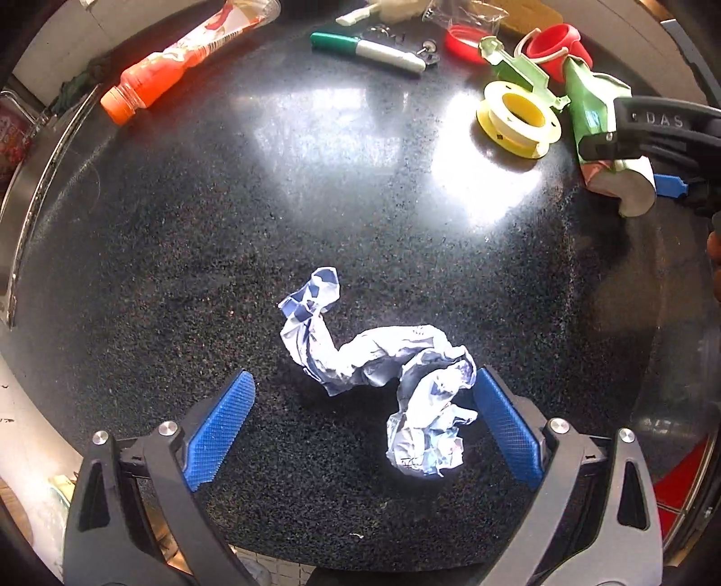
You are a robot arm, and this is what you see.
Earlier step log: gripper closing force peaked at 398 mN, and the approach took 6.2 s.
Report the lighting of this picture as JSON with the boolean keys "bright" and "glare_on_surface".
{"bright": true, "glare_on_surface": true}
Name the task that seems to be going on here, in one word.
Grasping
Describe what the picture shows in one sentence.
A gripper with blue-padded fingers is open around a twisted piece of crumpled paper on a shiny black speckled surface, with a bottle, a marker and other assorted items farther back.
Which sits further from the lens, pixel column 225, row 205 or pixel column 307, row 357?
I think pixel column 225, row 205.
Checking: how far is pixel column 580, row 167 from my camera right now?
Somewhere near 137 mm.
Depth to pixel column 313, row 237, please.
127 mm or so.
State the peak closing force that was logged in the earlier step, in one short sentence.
The peak closing force was 398 mN.
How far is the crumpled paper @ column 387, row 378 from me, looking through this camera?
Estimated at 101 mm.
